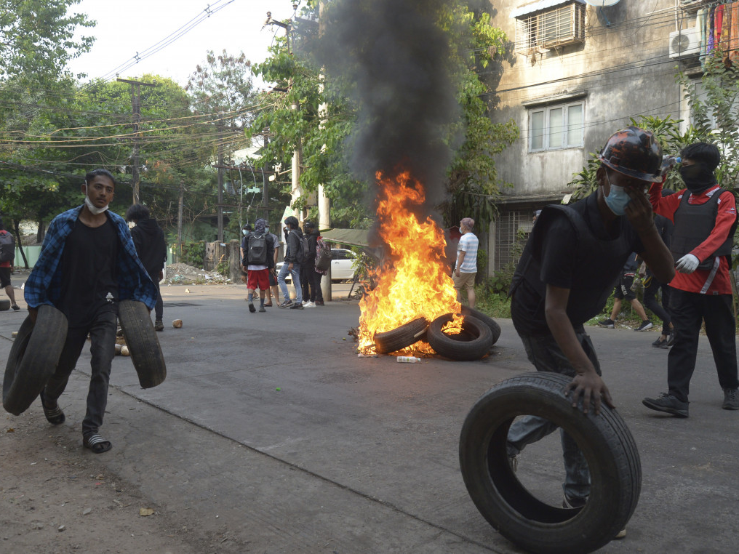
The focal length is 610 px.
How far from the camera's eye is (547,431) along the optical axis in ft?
8.87

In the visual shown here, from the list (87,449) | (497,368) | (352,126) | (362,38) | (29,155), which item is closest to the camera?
(87,449)

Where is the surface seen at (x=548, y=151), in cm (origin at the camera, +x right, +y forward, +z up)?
(456, 1559, 320)

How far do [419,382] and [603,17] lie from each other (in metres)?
12.4

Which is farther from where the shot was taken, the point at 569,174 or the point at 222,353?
the point at 569,174

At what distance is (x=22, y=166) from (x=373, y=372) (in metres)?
29.3

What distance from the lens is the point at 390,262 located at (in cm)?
830

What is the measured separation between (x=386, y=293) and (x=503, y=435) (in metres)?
5.34

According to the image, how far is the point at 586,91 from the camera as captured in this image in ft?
48.7

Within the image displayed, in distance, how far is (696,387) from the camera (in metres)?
5.70

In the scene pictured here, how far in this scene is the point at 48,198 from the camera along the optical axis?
3126cm

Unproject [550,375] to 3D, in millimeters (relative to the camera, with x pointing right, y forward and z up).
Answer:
(733, 2468, -398)

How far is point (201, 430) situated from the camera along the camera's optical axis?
426 centimetres

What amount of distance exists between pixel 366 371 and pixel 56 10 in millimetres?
22369

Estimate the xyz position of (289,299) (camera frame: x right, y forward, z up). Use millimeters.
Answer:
(-1812, 13799, -517)

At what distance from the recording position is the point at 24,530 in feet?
9.17

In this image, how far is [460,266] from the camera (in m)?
10.8

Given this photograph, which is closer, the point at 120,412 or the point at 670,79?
the point at 120,412

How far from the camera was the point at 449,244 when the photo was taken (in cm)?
1359

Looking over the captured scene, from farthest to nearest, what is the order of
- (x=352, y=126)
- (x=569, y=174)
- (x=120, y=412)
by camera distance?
1. (x=569, y=174)
2. (x=352, y=126)
3. (x=120, y=412)

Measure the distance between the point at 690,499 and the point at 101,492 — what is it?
3.03m

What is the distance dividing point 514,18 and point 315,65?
739 centimetres

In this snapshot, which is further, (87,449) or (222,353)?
(222,353)
